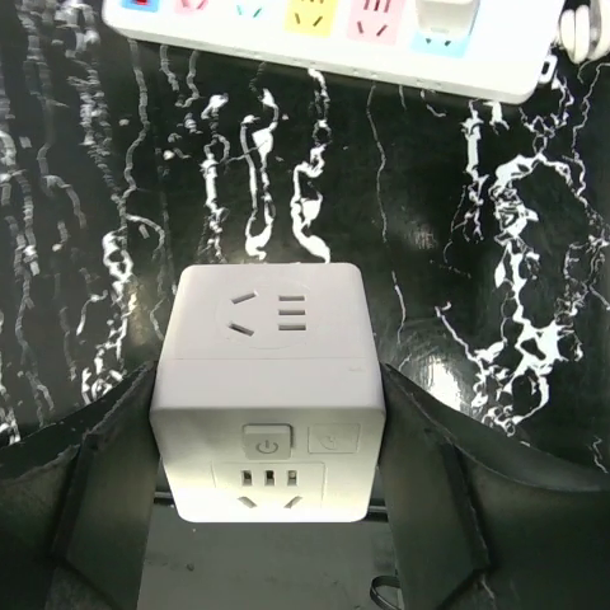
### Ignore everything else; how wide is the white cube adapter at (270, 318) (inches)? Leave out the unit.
2.2

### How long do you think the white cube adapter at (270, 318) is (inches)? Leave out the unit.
3.1

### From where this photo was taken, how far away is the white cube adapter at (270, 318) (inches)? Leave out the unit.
5.6

